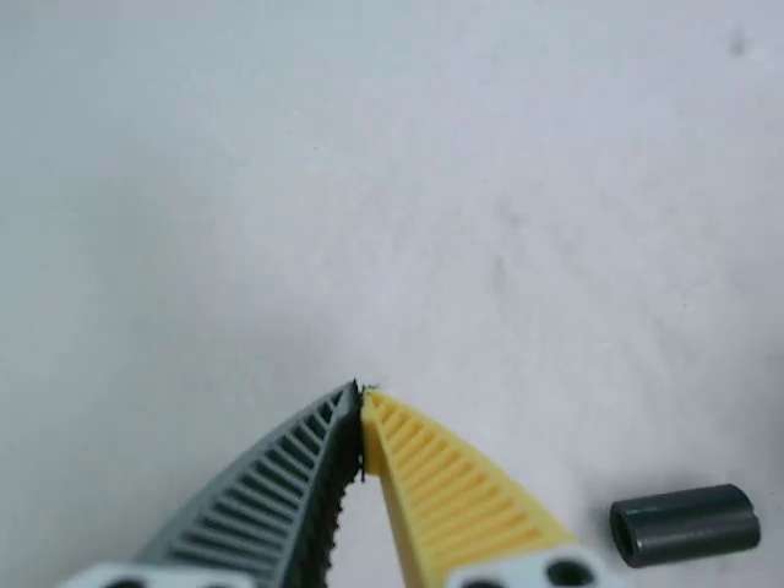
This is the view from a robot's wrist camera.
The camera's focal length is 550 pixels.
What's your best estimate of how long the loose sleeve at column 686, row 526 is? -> 4.1 centimetres
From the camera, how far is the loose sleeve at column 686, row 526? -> 16.0 centimetres
